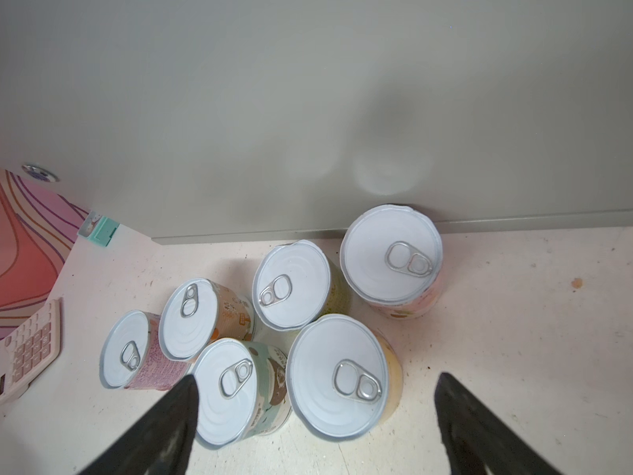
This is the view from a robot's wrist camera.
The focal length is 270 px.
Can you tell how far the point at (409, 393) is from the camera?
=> 8.4 in
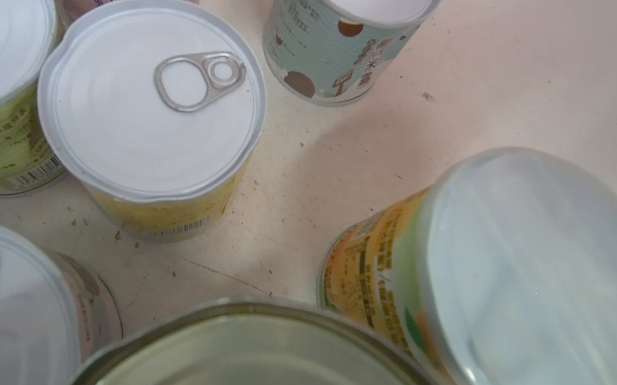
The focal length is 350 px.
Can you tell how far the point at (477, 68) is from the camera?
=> 10.0 in
